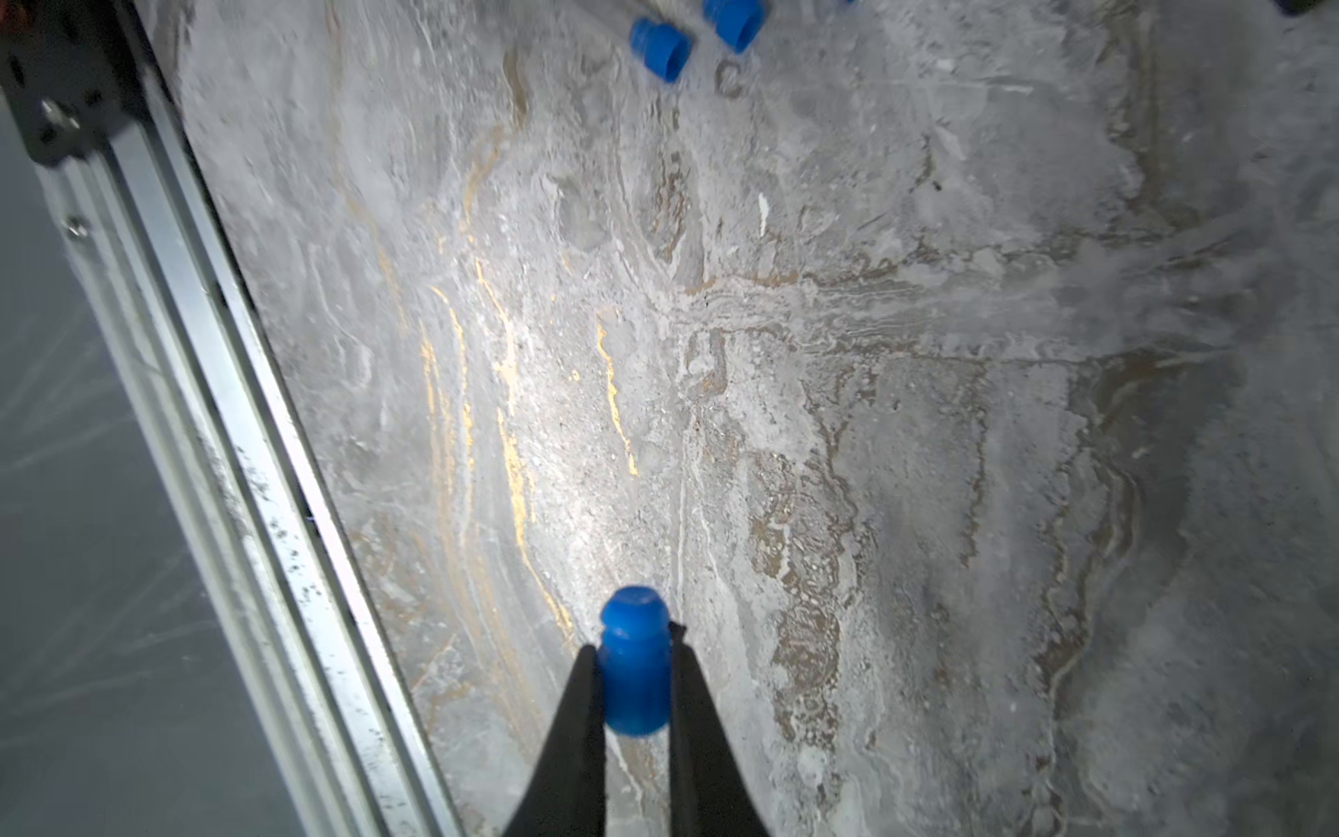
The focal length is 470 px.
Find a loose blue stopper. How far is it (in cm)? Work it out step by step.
Pixel: (634, 670)
Opposite edges: (598, 661), (671, 661)
Span in the image = 671 - 598 = 73 px
True span ~ 1.3 cm
Depth = focal length * true span / span in the image = 470 * 1.3 / 73 = 8.4 cm
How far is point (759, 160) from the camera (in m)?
0.186
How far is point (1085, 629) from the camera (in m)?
0.178
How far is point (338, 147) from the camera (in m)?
0.219
